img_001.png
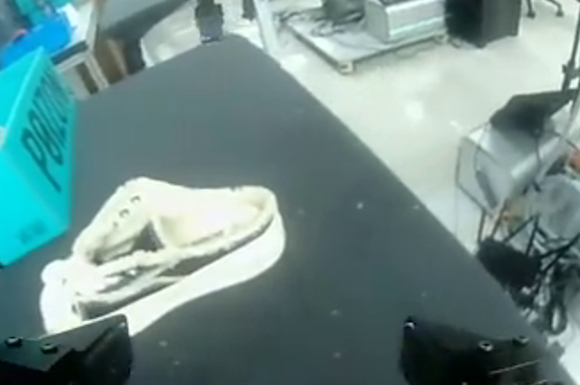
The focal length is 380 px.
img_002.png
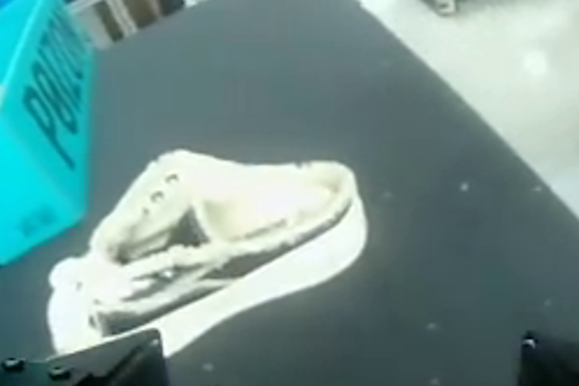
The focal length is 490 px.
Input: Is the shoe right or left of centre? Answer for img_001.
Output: left
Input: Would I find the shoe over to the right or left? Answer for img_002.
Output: left
